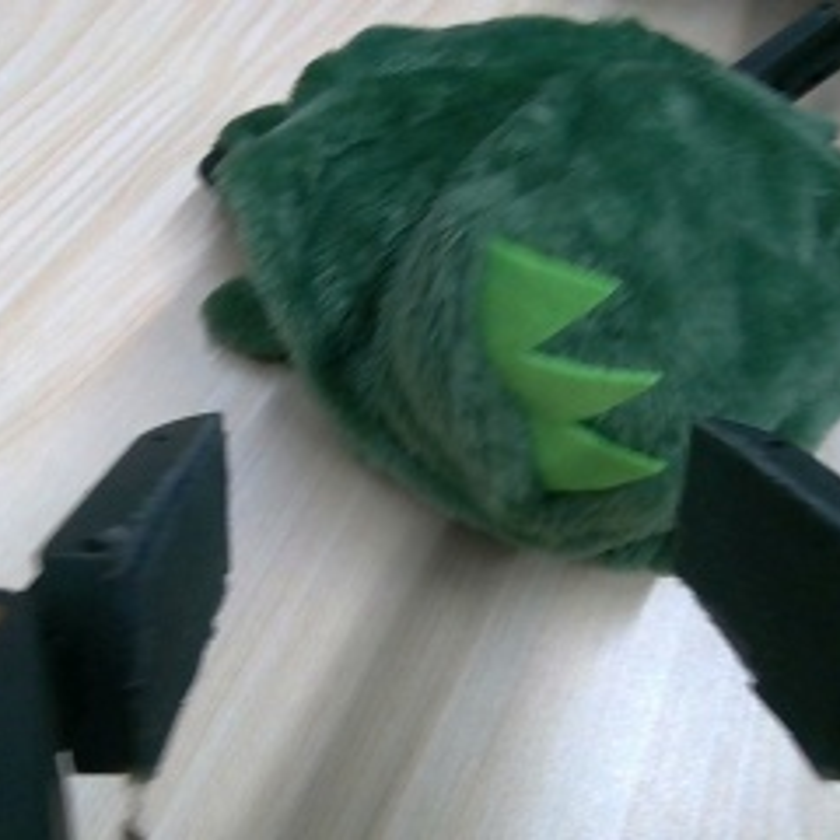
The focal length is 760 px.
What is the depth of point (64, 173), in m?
0.221
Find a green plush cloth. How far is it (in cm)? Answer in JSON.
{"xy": [582, 253], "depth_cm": 13.7}
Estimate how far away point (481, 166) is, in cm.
14.2
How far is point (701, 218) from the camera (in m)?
0.140
